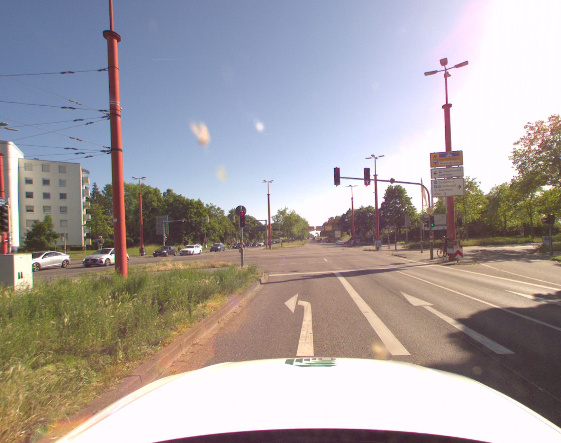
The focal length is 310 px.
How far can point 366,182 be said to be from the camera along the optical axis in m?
20.6

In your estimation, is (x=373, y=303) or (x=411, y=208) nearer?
(x=373, y=303)

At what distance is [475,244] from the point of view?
139 ft

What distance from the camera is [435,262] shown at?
18.8 meters

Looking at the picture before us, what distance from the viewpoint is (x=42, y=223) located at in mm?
56767

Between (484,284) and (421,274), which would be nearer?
(484,284)

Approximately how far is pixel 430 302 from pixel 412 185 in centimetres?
1446

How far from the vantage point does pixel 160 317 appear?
5.63 m

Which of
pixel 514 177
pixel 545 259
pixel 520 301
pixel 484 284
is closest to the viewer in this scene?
pixel 520 301

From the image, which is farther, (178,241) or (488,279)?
(178,241)

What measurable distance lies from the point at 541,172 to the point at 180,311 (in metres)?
39.7

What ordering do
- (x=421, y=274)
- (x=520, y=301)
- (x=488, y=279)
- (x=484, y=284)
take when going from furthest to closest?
(x=421, y=274) → (x=488, y=279) → (x=484, y=284) → (x=520, y=301)

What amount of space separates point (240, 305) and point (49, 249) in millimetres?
69972

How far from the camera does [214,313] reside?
612 cm

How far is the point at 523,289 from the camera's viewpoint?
826 centimetres

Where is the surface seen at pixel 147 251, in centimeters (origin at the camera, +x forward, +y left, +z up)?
(6453, 2624, -595)

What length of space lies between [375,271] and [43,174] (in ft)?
248

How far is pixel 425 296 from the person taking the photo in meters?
7.82

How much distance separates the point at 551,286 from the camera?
8.63 metres

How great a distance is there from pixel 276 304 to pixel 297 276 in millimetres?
5883

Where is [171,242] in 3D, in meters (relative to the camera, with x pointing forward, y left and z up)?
(73.64, 24.59, -4.83)

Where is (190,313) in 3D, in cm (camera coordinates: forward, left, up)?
(581, 163, -168)

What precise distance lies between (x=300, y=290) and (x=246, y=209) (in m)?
9.04
